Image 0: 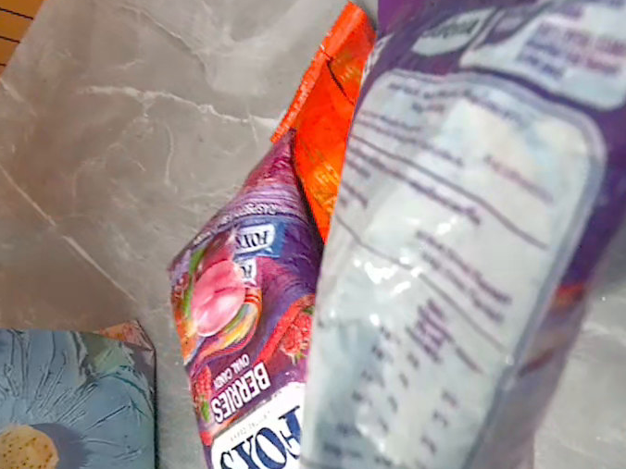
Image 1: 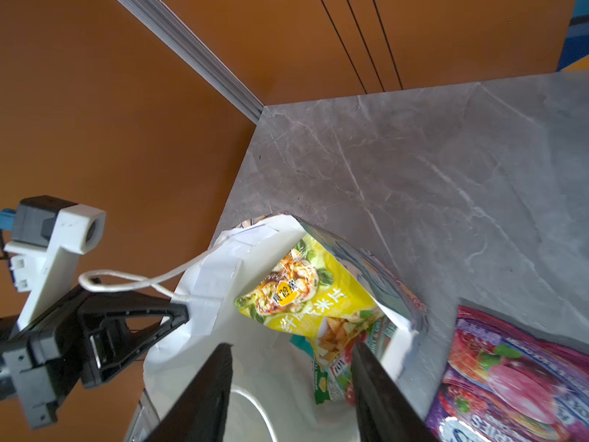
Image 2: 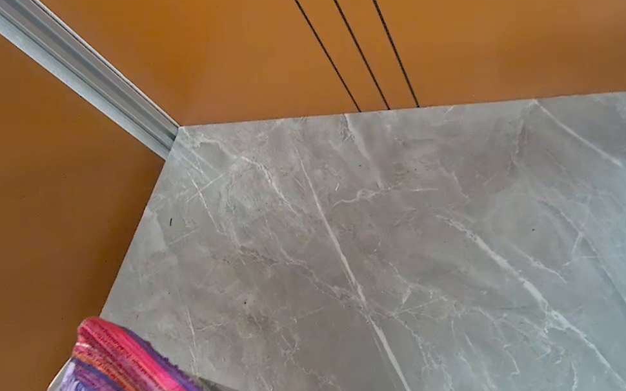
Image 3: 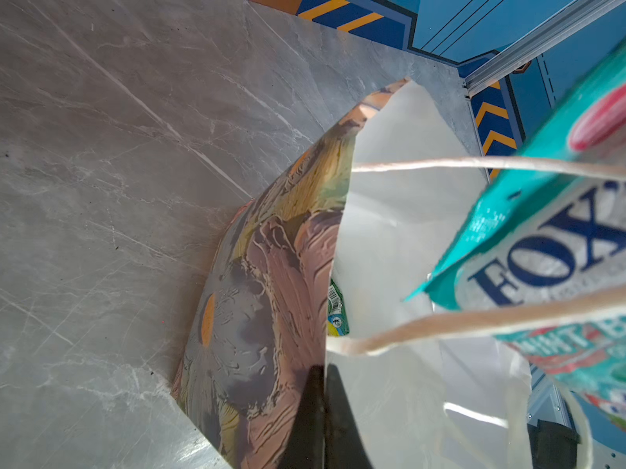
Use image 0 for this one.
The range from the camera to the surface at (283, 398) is 283 mm.
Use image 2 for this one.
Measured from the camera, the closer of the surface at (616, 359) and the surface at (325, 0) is the surface at (616, 359).
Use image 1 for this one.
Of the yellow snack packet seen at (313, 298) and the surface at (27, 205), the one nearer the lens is the surface at (27, 205).
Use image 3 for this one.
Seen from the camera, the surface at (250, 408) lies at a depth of 112 mm.
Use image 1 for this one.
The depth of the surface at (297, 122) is 615 mm.
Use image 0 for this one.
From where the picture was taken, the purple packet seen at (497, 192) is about 61 mm away.
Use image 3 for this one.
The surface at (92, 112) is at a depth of 293 mm.
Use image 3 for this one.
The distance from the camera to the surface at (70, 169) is 277 mm.
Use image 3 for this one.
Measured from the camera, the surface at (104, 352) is 268 mm away.
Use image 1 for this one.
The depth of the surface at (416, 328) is 142 mm.
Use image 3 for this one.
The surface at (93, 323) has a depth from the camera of 268 mm.
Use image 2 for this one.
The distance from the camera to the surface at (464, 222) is 397 mm.
